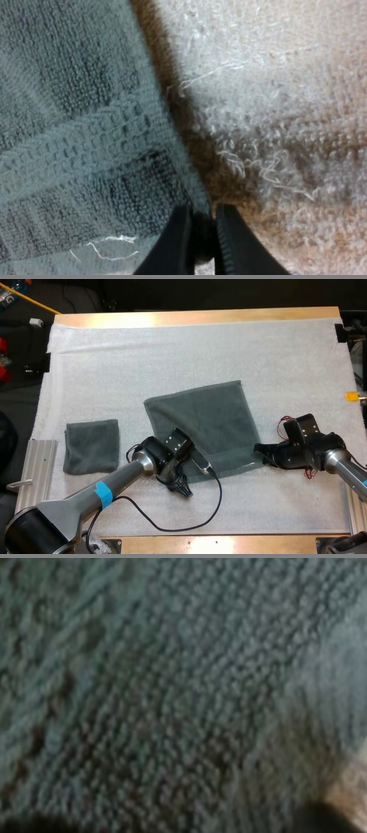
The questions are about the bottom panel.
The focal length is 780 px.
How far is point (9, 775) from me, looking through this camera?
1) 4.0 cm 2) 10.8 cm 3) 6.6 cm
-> 2)
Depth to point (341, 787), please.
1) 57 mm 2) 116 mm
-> 2)
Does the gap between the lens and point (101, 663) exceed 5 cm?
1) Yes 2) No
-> 1)
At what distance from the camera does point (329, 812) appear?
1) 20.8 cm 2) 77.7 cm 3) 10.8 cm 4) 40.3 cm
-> 3)
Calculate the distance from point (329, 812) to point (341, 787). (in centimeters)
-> 0.8 cm
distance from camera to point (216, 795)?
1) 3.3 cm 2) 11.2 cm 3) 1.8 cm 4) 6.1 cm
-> 2)
